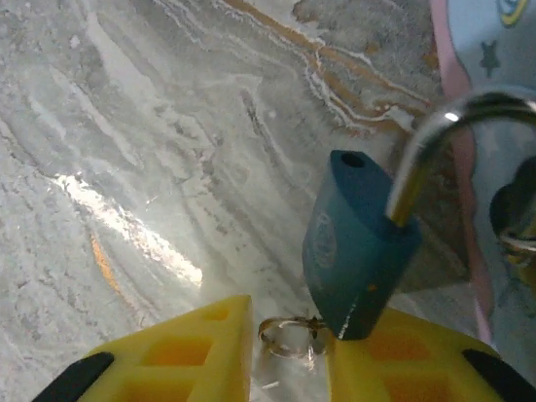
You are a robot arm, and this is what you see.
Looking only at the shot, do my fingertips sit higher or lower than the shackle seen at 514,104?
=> lower
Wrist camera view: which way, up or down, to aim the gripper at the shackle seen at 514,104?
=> up
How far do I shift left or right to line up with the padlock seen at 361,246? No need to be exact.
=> 0.01 meters to the right
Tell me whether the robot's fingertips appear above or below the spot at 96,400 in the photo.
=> above
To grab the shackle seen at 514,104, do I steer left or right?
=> right
